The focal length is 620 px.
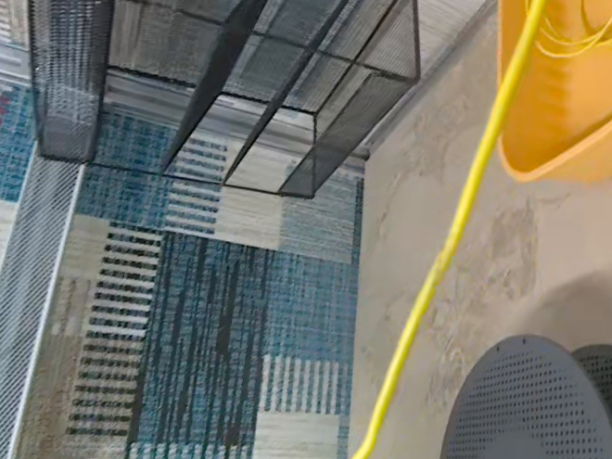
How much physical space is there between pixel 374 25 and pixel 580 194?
1.194ft

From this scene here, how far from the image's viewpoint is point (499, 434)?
14.85 inches

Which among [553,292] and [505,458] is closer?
[505,458]

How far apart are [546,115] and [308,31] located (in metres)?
0.369

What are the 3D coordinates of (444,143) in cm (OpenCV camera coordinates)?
(15.6, -9.2, 70.3)

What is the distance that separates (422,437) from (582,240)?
288 millimetres

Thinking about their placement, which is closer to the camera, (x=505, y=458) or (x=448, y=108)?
(x=505, y=458)

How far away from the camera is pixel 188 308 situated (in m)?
0.910

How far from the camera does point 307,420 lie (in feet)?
2.967

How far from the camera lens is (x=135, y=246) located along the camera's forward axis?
91.8 centimetres

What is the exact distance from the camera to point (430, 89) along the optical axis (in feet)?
2.524

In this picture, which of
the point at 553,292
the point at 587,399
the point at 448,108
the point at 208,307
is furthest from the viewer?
the point at 208,307

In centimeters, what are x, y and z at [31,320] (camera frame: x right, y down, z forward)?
(-27.4, 9.3, 80.7)

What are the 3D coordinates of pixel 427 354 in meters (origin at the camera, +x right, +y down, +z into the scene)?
(0.125, 0.123, 0.648)

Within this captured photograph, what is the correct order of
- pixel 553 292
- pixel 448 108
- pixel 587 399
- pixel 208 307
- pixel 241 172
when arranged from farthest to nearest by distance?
pixel 241 172 → pixel 208 307 → pixel 448 108 → pixel 553 292 → pixel 587 399

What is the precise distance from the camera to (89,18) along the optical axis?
0.563m

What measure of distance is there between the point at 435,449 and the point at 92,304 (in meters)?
0.476

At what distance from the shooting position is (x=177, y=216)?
3.098 feet

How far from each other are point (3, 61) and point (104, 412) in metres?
0.416

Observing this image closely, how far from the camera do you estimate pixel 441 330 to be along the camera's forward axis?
62.7cm

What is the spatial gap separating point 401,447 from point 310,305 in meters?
0.319

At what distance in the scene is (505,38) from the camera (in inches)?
18.42

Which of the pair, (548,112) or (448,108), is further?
(448,108)
